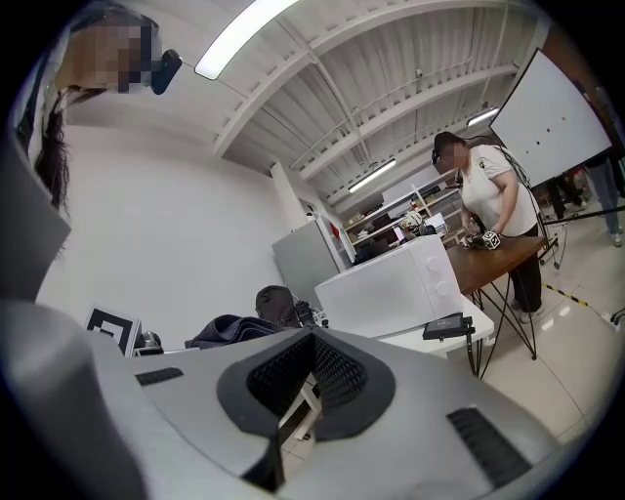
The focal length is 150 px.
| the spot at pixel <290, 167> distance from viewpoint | 2.310 m |
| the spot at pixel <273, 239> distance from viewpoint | 1.587 m |
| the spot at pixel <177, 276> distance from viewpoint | 0.706 m |
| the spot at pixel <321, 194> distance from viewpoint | 3.749 m |
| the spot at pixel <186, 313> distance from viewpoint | 0.665 m |
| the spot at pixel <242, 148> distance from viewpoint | 1.635 m |
